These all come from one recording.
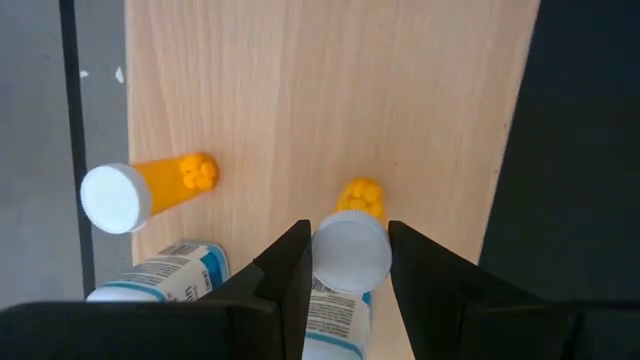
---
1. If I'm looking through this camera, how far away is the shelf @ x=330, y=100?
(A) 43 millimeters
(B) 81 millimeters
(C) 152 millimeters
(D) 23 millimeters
C
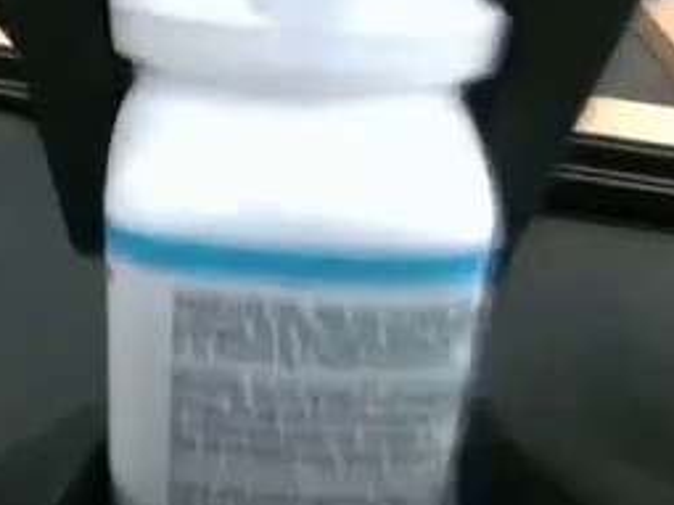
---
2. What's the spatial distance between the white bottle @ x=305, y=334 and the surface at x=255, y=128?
19 millimeters
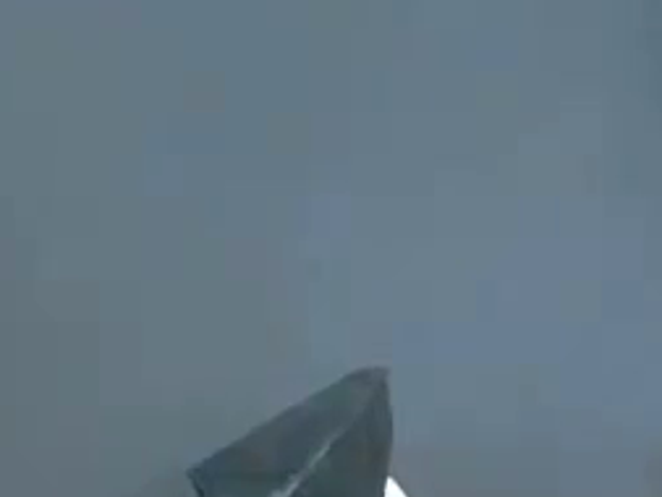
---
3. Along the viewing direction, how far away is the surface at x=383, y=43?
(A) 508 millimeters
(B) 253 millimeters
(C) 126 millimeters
B
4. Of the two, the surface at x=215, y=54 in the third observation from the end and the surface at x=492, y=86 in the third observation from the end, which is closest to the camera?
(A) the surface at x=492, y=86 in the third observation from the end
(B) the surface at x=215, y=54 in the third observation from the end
A
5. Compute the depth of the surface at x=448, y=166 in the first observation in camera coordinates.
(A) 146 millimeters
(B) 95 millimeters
A
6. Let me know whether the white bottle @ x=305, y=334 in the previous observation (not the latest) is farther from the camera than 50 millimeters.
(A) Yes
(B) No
A
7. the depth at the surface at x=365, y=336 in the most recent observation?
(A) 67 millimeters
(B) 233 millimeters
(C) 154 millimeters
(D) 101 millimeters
B
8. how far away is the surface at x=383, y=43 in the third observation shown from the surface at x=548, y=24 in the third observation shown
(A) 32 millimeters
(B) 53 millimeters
B
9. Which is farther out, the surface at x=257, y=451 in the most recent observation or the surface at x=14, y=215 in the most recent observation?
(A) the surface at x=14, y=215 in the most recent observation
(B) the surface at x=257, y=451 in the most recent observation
A
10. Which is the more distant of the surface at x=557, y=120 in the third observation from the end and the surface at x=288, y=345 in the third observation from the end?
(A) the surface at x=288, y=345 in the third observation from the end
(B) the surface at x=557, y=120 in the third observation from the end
B
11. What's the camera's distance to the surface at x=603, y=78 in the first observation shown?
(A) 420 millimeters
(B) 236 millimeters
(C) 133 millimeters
C
